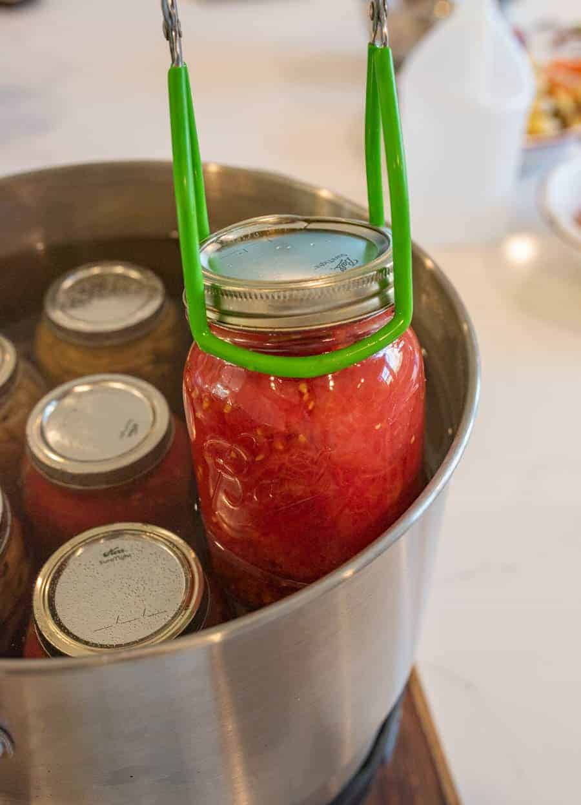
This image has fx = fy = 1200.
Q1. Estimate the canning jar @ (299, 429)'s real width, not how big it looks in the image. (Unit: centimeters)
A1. 9.4 cm

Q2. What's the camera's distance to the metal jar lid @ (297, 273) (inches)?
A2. 17.6 in

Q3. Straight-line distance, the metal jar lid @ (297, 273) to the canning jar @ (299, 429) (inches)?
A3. 2.4 in

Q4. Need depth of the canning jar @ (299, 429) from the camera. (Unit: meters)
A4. 0.465 m

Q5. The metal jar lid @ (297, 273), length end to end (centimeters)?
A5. 7.0 cm

